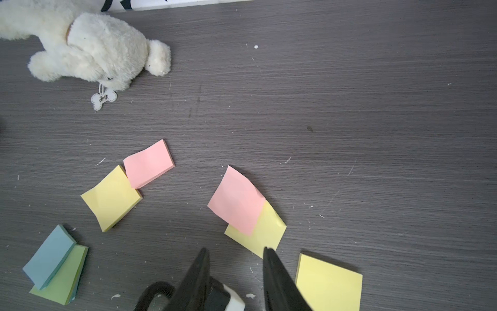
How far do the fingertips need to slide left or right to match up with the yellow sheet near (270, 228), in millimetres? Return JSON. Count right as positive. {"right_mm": 42}
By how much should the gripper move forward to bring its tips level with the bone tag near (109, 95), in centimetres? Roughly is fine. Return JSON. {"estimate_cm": 31}
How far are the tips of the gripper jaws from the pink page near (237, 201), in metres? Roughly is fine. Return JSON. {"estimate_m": 0.16}
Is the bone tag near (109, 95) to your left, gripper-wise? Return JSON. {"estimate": true}
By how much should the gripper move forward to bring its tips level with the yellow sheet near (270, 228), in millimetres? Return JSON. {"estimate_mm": 118}
